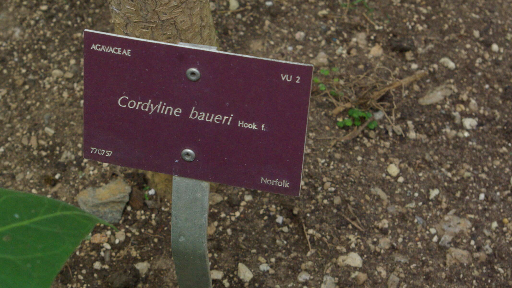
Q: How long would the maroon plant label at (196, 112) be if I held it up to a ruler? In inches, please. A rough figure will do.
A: 4
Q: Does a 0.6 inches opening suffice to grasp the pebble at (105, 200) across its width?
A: No.
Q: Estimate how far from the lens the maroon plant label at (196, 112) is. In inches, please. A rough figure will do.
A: 14
